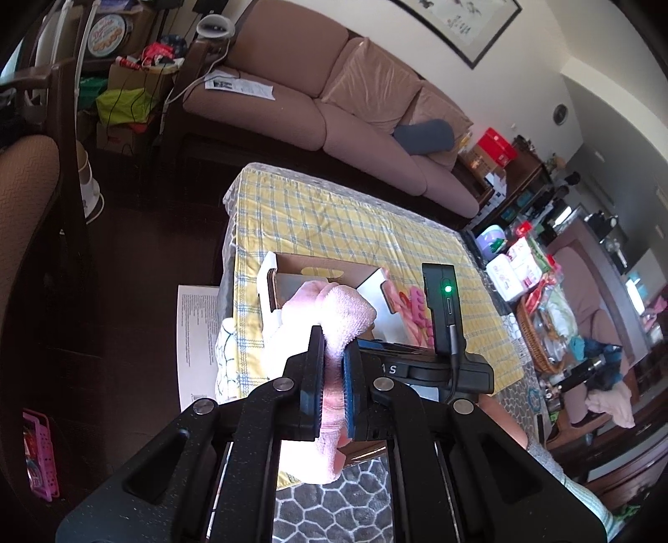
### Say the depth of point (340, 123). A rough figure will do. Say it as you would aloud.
One hundred seven centimetres.

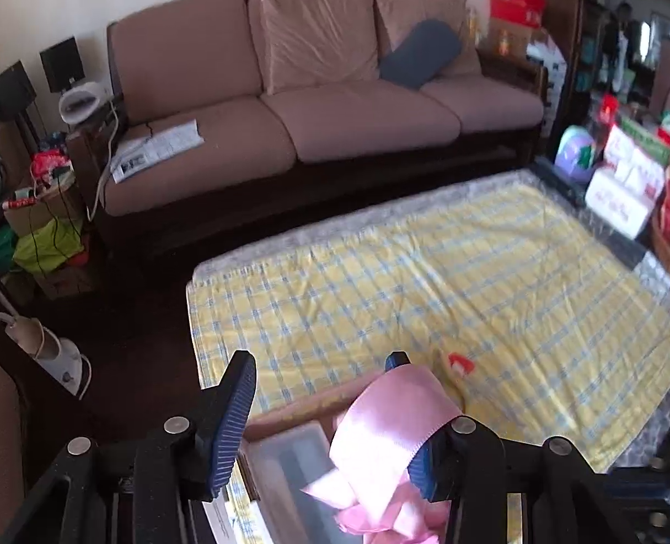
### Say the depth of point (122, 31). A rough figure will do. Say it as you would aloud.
Ninety-four centimetres.

